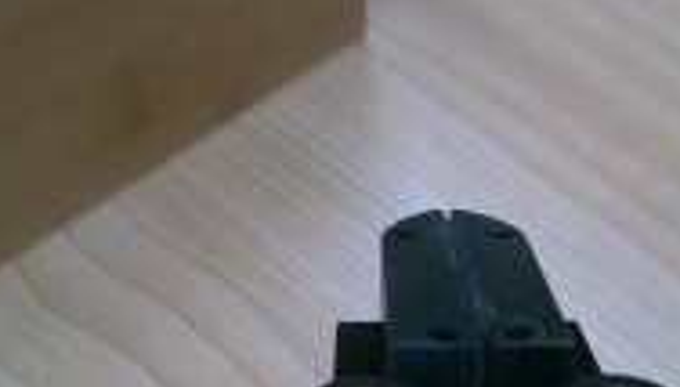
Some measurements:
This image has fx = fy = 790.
What distance is the spot at pixel 435,283 from the camera at? Measure in cm. A rough figure will do. Format: JSON -> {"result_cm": 9}
Between the spot at pixel 1,258 and the spot at pixel 504,59, which is further from where the shot was taken? Format: JSON -> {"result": "spot at pixel 504,59"}
Tell me how far it is between the spot at pixel 464,197 and the spot at pixel 334,139. Measure in cm. A rough figure will do. Format: JSON -> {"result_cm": 4}
Estimate how far from the lens the spot at pixel 334,139 is. Measure in cm. A rough figure will do. Format: JSON -> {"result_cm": 21}
How far is the spot at pixel 435,283 away from the spot at pixel 1,258? Measure in cm. A rough figure will do. Format: JSON -> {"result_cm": 13}
Next, the distance between the spot at pixel 52,226 and the spot at pixel 500,157. Measure in cm. A rough figure will do. Format: JSON -> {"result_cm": 11}
